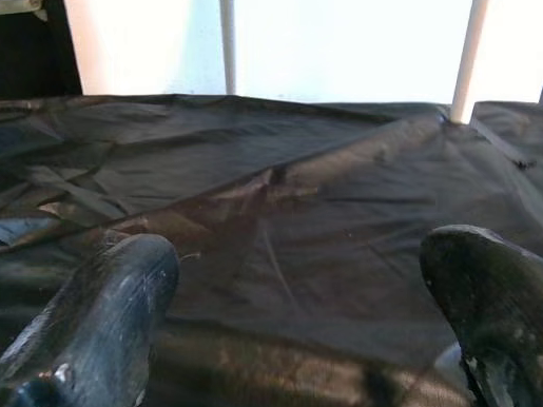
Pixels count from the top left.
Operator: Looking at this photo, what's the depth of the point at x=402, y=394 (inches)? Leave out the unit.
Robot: 6.1
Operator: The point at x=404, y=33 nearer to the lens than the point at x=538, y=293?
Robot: No.
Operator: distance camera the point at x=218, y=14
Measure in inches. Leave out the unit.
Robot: 25.0
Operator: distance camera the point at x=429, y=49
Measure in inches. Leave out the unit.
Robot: 23.9
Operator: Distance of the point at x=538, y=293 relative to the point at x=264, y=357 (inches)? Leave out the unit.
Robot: 4.7
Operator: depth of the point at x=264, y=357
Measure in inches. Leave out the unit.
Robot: 6.6
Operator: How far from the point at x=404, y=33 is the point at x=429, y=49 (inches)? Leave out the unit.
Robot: 1.7
